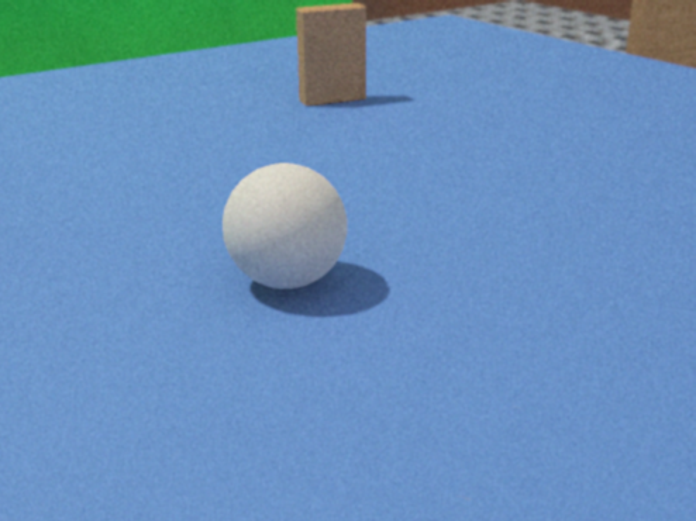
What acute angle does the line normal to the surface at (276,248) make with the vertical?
87 deg
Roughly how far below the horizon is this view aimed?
25 deg
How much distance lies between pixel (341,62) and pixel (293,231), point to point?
9 in
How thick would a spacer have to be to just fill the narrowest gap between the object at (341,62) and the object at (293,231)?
8 in
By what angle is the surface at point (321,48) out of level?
90 deg
